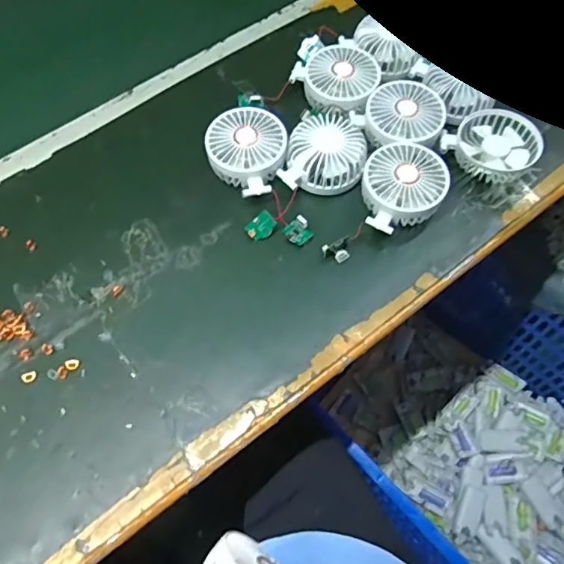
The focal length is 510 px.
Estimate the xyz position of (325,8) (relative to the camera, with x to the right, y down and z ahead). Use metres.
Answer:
(0.059, -0.370, 0.688)

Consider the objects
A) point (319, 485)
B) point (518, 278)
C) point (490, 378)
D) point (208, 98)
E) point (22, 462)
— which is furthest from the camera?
point (490, 378)

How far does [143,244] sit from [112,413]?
17.8 cm

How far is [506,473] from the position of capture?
949 millimetres

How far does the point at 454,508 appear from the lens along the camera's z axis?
3.111 feet

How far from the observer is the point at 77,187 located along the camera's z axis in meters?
0.576

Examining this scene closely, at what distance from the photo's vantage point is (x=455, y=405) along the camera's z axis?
3.448ft

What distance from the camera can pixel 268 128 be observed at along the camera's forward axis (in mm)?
551

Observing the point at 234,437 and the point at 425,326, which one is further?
the point at 425,326

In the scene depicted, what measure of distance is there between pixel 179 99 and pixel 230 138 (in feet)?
0.405

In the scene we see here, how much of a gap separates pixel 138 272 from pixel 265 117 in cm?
21.7

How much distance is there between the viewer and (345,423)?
3.598ft

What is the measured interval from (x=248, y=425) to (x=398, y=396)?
711 mm

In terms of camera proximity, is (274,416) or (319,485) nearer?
(274,416)

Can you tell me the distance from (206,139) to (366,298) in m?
0.243

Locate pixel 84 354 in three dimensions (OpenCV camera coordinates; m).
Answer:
(-0.192, 0.070, 0.495)

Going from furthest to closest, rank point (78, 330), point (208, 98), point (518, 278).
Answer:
1. point (518, 278)
2. point (208, 98)
3. point (78, 330)

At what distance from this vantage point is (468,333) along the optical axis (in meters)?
1.084

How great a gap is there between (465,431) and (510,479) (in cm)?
11.3

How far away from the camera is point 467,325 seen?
3.532 ft

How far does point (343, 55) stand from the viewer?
0.596 metres

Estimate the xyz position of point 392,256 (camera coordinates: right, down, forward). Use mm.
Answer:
(118, -27, 544)
